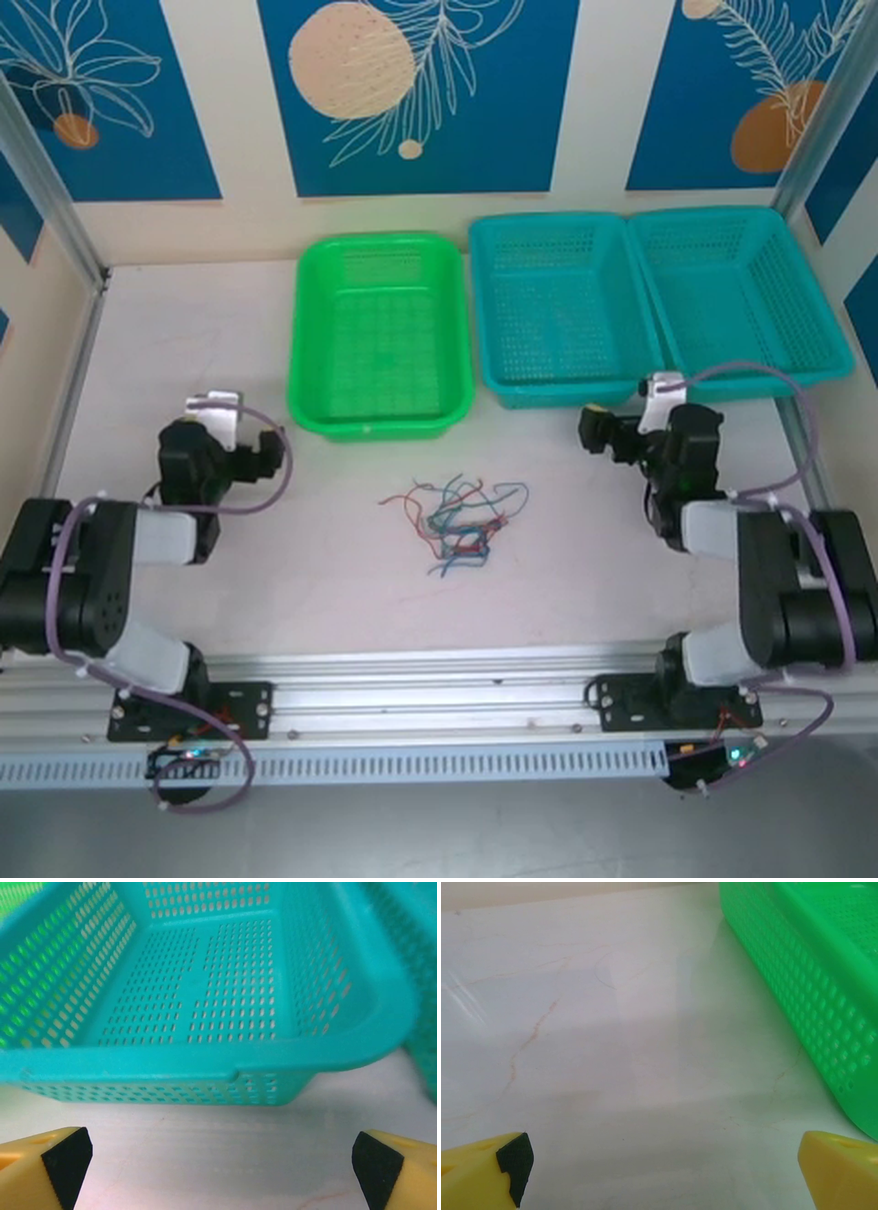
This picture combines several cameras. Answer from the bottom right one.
TCP lateral offset to the green basket located at column 810, row 984 - 8 cm right
the green basket located at column 810, row 984 depth along approach from the jaw tips - 8 cm
the green basket located at column 810, row 984 up/down from approach axis (gripper frame) - 4 cm up
